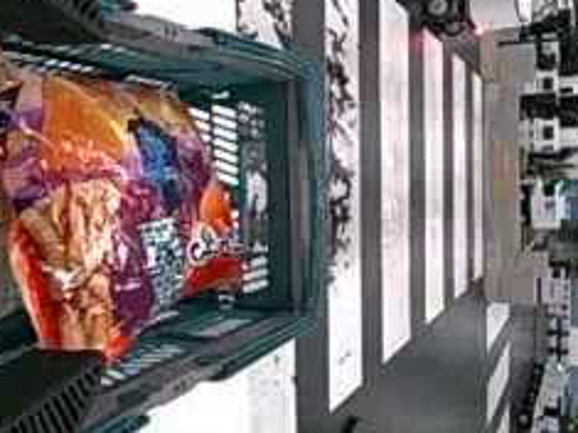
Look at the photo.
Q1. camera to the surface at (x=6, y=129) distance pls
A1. About 0.248 m.

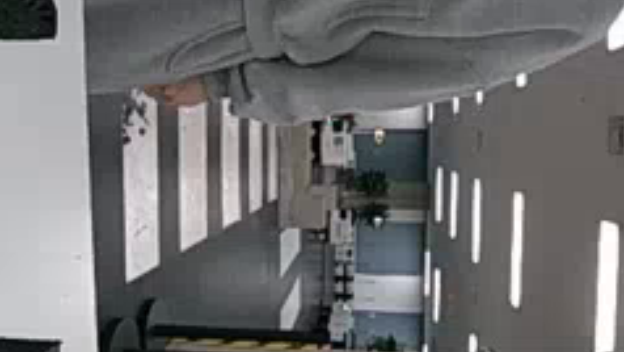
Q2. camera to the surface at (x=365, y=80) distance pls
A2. About 0.760 m.

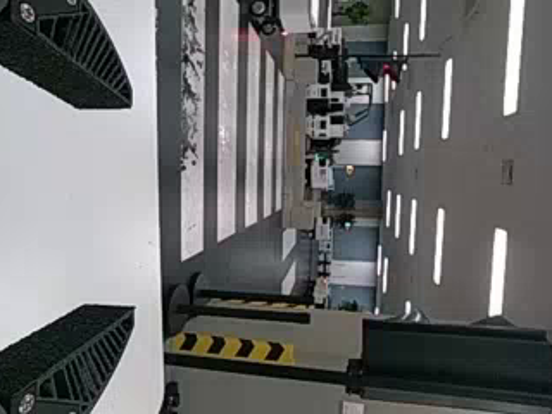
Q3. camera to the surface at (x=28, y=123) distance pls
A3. About 0.377 m.

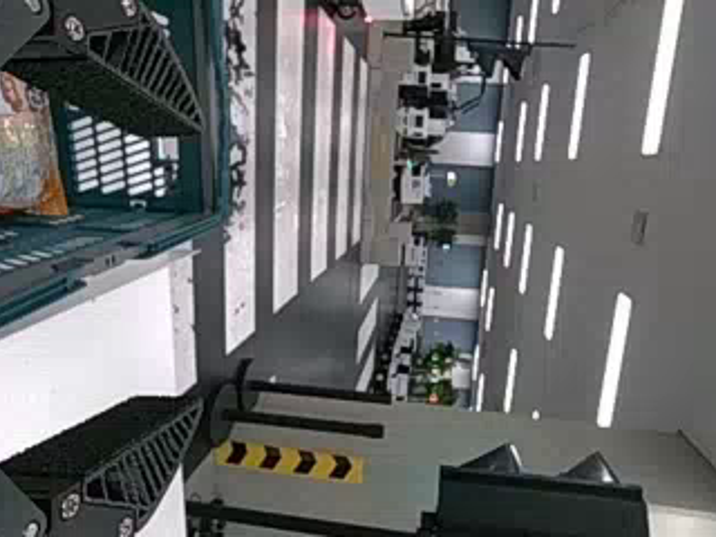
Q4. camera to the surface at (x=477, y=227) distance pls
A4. About 11.913 m.

